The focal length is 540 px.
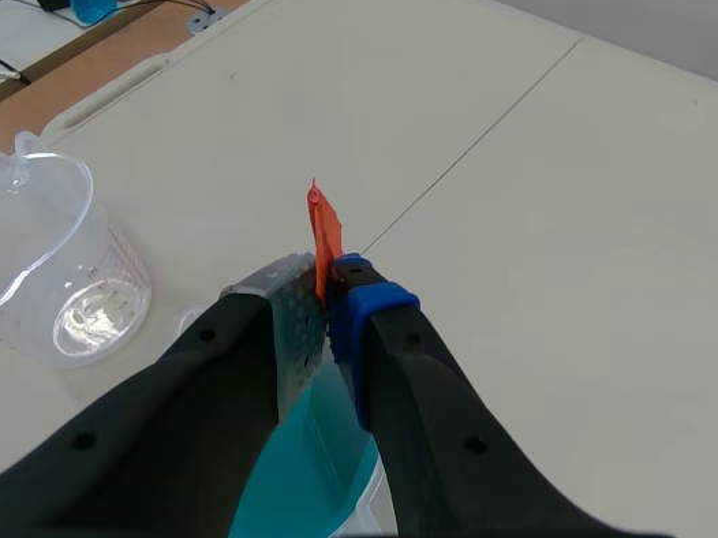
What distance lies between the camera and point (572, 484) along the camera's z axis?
0.246 meters

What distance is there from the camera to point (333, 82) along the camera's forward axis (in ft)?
1.372

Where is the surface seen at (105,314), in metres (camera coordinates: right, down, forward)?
(-0.132, 0.024, 0.283)

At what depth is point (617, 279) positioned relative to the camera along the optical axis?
300mm

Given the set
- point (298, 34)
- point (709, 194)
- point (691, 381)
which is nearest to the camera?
point (691, 381)

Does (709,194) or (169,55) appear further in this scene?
(169,55)

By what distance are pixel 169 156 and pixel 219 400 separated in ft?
1.129

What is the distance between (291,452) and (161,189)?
0.723ft

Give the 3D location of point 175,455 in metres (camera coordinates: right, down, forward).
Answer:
(-0.025, 0.026, 0.074)

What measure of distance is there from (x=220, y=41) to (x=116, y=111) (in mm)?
109

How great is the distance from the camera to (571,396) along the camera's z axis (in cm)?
26.8

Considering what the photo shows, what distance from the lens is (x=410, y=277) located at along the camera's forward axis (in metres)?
0.316

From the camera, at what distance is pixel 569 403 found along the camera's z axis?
26.7 centimetres

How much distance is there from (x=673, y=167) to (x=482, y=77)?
151 millimetres

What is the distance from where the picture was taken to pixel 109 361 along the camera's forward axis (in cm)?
30.9

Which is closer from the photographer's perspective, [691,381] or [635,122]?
[691,381]

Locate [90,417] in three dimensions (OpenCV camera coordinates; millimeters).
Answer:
(-34, 19, 69)

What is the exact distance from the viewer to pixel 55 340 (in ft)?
0.902

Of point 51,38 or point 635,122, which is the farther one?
point 51,38

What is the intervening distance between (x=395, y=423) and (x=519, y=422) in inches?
7.86

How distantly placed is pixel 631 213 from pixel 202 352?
12.18 inches

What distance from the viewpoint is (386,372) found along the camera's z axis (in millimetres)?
90

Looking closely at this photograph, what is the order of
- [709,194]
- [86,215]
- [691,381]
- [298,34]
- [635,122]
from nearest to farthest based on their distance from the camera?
1. [86,215]
2. [691,381]
3. [709,194]
4. [635,122]
5. [298,34]
